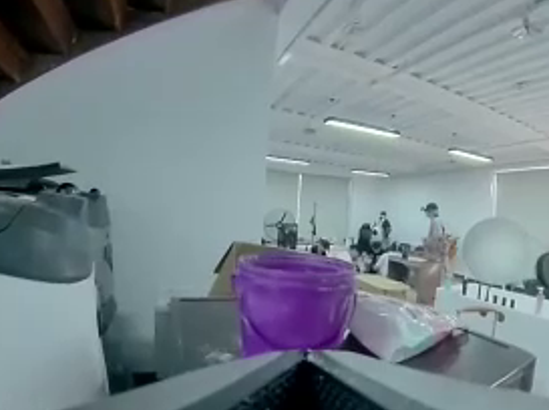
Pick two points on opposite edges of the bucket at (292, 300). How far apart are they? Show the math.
True size ≈ 14.2 cm
Opposite edges: (240, 306), (354, 296)
Size in the image = √((354 - 240)² + (306 - 296)²) = 114 px
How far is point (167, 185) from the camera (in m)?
1.482
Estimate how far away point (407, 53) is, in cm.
248.3
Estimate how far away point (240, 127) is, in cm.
165.2
